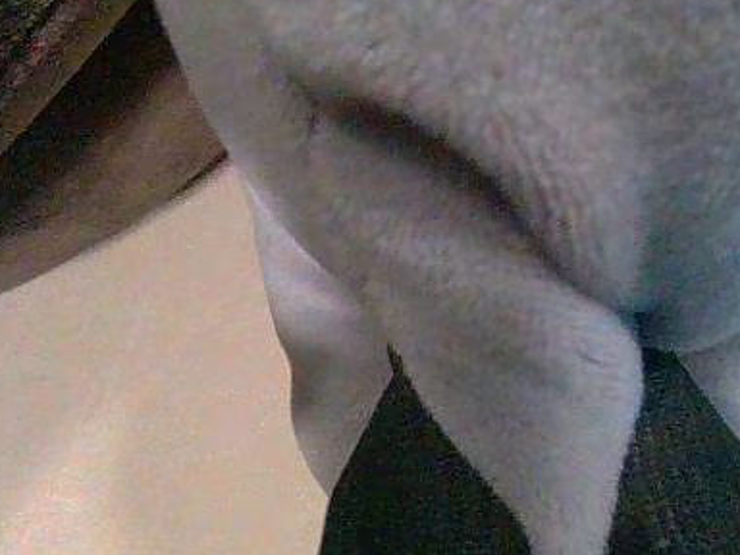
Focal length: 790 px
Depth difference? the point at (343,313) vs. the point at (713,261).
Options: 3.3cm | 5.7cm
5.7cm

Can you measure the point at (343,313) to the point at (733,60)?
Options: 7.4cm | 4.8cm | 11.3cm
7.4cm

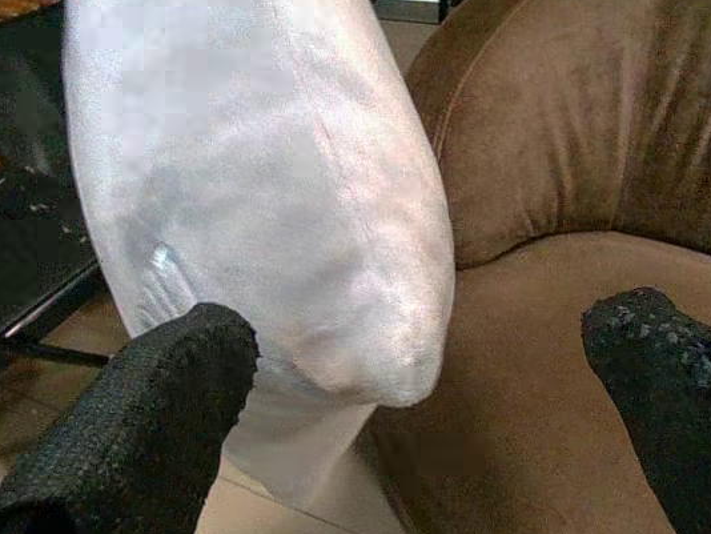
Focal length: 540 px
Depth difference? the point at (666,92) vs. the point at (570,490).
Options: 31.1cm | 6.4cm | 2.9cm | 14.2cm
14.2cm

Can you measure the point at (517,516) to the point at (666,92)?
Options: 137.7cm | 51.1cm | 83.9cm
51.1cm

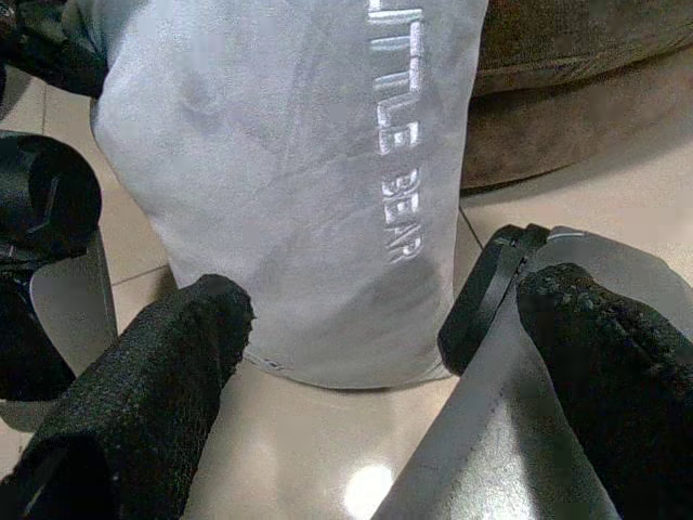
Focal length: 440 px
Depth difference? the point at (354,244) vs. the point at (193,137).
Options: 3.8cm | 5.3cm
3.8cm

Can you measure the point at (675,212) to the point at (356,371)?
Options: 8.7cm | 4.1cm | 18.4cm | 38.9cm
38.9cm

